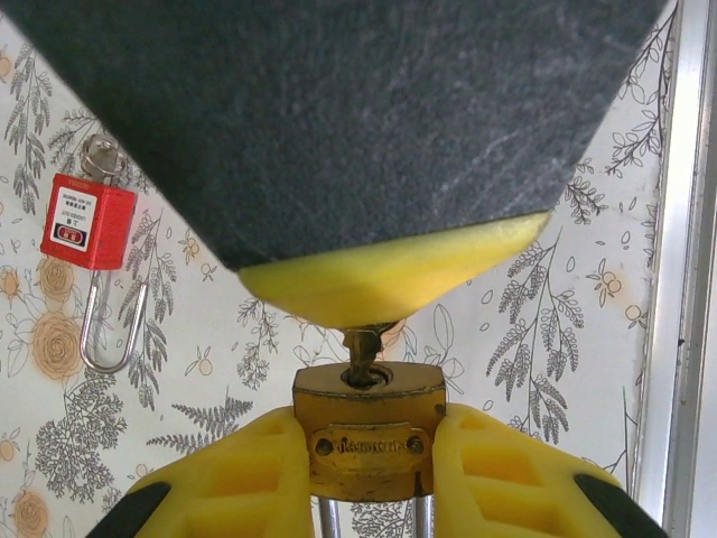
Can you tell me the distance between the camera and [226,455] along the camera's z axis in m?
0.07

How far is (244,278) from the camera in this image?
0.143 ft

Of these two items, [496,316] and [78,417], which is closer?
[496,316]

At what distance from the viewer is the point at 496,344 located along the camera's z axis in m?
0.19

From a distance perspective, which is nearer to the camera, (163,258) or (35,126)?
(163,258)

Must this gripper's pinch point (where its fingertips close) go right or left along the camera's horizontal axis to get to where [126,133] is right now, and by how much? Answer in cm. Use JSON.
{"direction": "left", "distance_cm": 2.0}

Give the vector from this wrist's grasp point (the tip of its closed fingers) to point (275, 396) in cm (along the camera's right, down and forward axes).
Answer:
(-4.6, 2.9, 12.6)

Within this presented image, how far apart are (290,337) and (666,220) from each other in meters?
0.17

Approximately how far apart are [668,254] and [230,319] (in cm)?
20.1

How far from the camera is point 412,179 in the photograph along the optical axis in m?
0.04

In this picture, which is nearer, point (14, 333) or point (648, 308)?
point (648, 308)

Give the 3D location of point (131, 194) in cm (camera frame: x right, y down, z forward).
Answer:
(-12.8, -4.2, 24.0)

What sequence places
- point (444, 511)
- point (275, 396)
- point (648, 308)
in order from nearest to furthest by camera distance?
point (444, 511) → point (648, 308) → point (275, 396)

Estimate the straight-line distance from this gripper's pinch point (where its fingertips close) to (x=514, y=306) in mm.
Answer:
117

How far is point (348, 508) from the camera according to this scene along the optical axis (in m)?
0.21

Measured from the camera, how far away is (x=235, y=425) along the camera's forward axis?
22.6 centimetres

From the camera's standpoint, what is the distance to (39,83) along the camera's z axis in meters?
0.27

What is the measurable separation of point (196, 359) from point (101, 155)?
132 millimetres

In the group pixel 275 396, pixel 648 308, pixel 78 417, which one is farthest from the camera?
pixel 78 417

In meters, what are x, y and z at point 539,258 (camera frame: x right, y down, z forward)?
(0.076, -0.005, 0.187)

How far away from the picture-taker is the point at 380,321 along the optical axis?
66mm

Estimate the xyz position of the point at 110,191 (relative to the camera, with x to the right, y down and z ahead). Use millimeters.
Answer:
(-132, -41, 227)

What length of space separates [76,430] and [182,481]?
0.25m

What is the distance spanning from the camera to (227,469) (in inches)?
2.72

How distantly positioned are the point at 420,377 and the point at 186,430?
19.5 cm

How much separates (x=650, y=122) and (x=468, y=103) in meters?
0.18

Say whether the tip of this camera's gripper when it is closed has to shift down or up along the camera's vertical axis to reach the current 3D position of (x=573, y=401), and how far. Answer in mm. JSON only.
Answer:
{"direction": "down", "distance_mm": 21}
